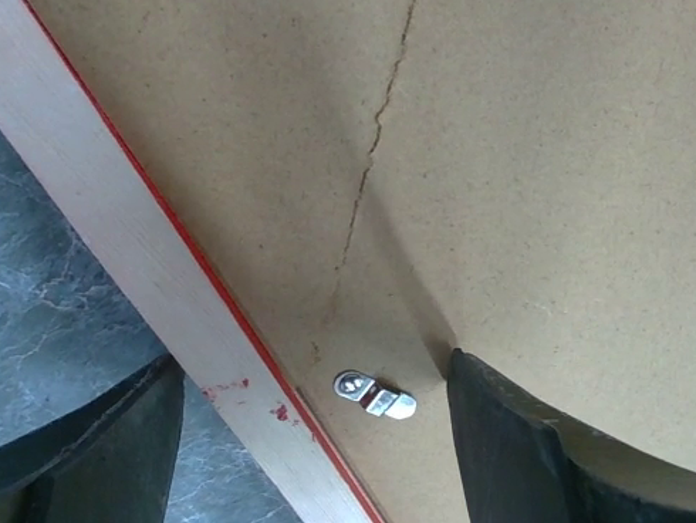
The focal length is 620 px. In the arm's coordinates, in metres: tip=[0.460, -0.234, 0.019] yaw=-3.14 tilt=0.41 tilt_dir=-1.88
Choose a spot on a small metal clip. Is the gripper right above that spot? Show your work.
Small metal clip: at (374, 395)
Going straight down, the gripper lands at: (315, 365)
Gap right in the image ≈ 0.014 m
Gap up in the image ≈ -0.008 m
Image right, in the arm's axes = (cos(yaw), sin(yaw)) = (cos(-3.14), sin(-3.14)) = (-1.000, -0.002)
Image up, in the arm's axes = (-sin(yaw), cos(yaw)) = (0.002, -1.000)
Move = gap right · image right + gap up · image up = 0.014 · (-1.000, -0.002) + (-0.008) · (0.002, -1.000) = (-0.014, 0.008) m
New position = tip + move = (0.460, -0.234) + (-0.014, 0.008) = (0.446, -0.226) m
Distance to move = √((-0.014)² + 0.008²) = 0.016 m
Lined up (within 0.02 m)? 0.016 < 0.02, so yes
